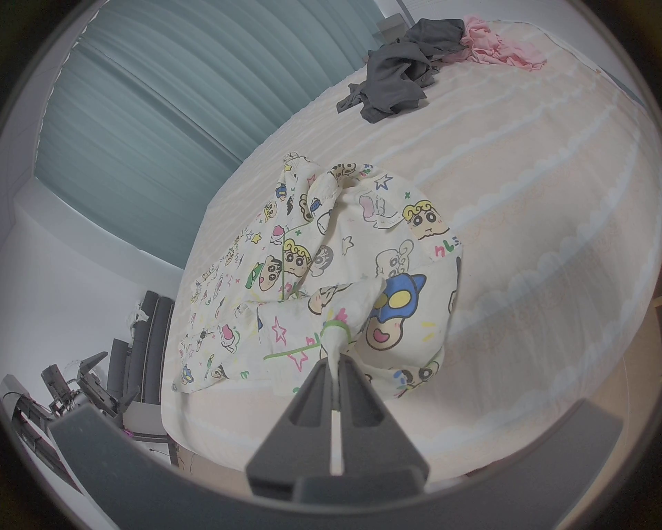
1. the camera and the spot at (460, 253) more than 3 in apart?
Yes
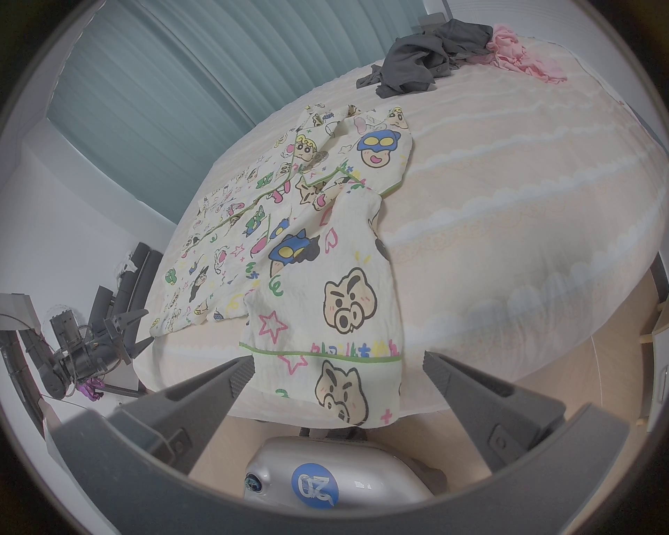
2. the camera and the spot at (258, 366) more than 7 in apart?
No
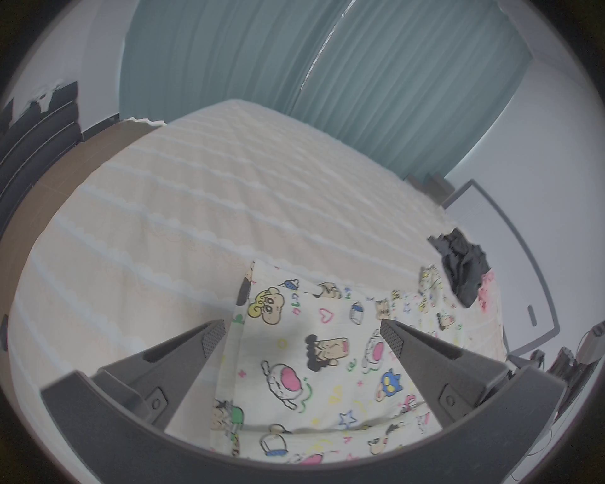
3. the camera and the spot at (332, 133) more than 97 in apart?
No
